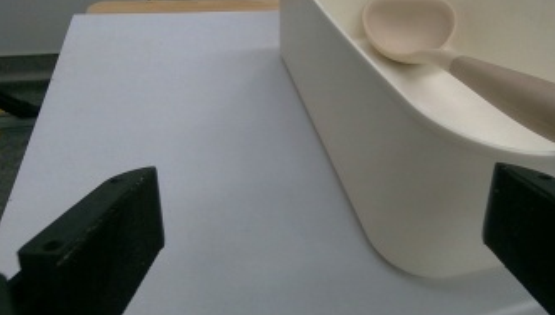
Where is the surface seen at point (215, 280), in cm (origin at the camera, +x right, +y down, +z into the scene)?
(-3.0, 6.0, 17.6)

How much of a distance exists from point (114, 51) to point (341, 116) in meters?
0.23

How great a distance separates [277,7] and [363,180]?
360 mm

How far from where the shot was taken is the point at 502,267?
7.43 inches

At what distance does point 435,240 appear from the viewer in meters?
0.16

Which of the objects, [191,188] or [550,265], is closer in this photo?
[550,265]

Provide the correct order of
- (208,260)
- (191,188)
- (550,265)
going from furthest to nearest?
(191,188) → (208,260) → (550,265)

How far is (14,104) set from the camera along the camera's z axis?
1111 mm

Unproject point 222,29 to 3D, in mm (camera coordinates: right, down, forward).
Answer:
(-57, -132, 375)

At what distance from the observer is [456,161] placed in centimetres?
12.5

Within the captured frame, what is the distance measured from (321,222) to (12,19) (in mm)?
1445

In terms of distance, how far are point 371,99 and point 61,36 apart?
1.46 m

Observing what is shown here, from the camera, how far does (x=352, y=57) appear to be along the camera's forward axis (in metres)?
0.17

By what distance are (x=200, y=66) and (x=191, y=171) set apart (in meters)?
0.13

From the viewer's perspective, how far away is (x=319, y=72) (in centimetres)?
22.1

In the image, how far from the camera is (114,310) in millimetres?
72

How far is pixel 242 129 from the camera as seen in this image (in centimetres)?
26.0

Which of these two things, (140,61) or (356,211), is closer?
(356,211)

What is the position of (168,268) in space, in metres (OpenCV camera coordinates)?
(-0.053, 0.055, 0.179)

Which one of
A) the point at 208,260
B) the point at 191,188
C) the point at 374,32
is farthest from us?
the point at 374,32

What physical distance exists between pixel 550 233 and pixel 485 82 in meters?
0.11

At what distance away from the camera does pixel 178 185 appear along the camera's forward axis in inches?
8.61

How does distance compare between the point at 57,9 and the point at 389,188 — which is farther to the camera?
the point at 57,9
